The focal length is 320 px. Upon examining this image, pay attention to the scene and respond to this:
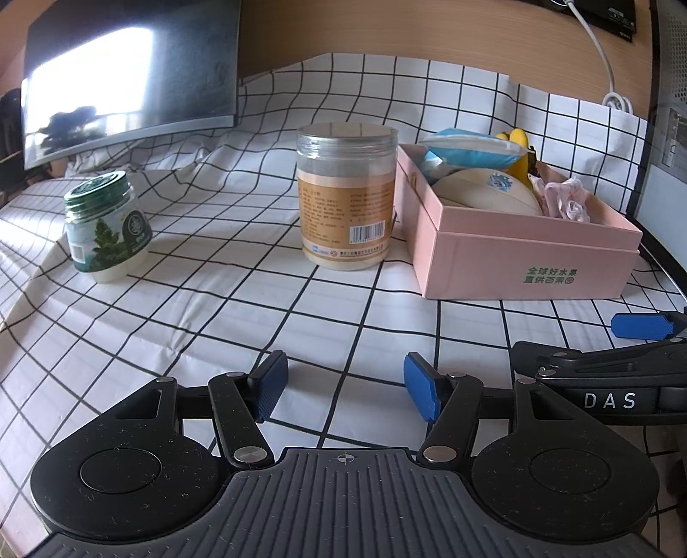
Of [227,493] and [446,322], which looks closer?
[227,493]

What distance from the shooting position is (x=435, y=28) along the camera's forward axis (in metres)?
0.316

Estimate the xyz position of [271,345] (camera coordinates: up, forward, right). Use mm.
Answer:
(-35, 176, -41)

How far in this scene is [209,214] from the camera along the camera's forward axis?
1.085 feet

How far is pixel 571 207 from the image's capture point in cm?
20.5

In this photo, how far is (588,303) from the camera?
0.209m

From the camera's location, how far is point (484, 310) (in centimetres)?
20.3

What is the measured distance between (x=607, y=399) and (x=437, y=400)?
7.4 centimetres

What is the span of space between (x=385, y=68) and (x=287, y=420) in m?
0.438

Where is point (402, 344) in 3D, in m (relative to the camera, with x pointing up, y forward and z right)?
(-0.034, 0.179, 0.034)

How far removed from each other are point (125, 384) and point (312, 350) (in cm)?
11.2

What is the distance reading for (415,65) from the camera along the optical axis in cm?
35.1

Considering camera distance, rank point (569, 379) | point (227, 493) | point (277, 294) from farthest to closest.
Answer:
point (277, 294) → point (569, 379) → point (227, 493)

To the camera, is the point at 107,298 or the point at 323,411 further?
the point at 107,298

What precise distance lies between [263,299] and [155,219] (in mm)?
222

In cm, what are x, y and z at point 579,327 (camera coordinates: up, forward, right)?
(-3.1, 18.7, 17.4)

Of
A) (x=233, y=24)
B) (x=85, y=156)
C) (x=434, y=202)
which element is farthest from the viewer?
(x=85, y=156)

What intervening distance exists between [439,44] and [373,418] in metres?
0.447

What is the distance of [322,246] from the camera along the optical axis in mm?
230

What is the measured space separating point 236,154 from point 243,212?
0.140 meters

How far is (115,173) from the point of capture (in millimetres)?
219

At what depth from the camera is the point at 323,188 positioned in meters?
0.205

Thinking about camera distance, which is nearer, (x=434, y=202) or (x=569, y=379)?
(x=569, y=379)
